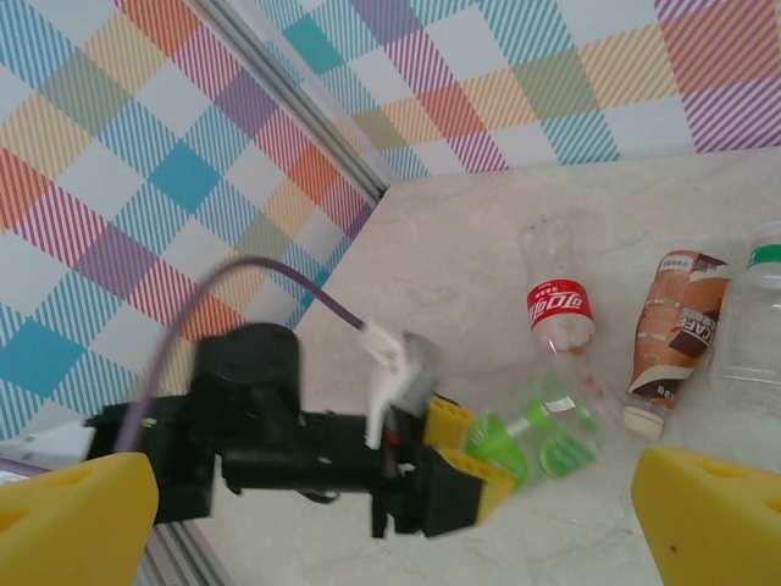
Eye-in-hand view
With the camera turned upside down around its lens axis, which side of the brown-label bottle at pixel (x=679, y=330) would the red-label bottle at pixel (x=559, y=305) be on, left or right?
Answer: right
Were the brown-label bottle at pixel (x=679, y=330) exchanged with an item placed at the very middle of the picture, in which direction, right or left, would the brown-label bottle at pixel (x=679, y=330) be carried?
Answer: left
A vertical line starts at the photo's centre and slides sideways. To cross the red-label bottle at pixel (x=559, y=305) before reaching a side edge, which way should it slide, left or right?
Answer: right
